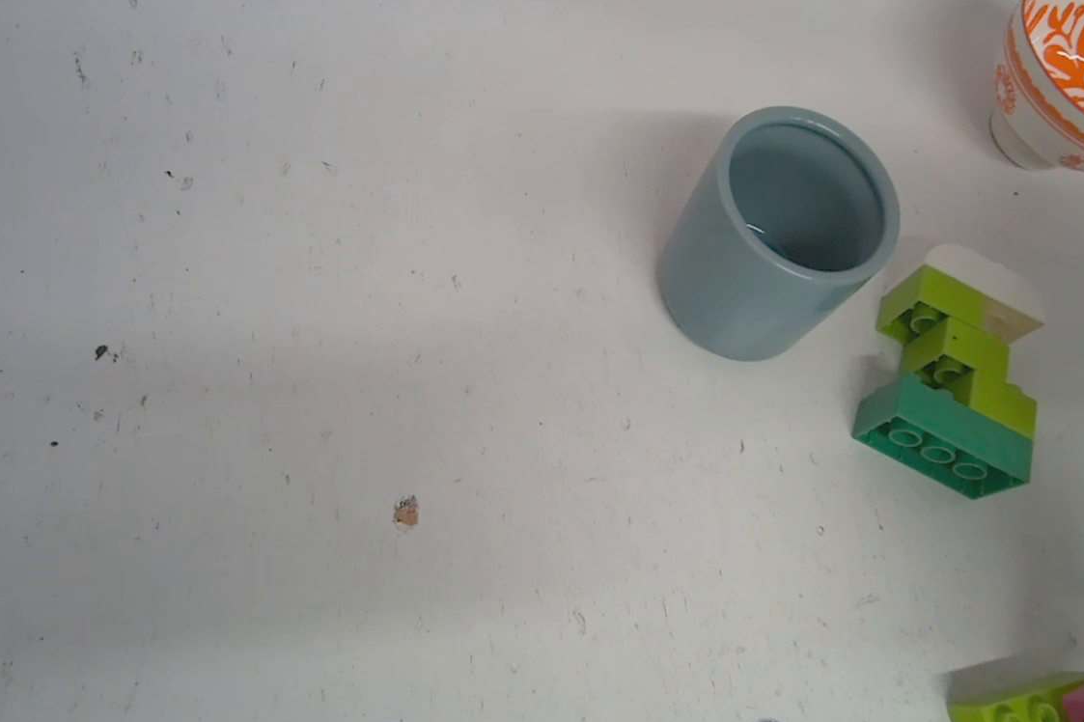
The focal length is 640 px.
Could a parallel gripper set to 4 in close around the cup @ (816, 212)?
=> yes
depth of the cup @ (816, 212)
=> About 281 mm from the camera.
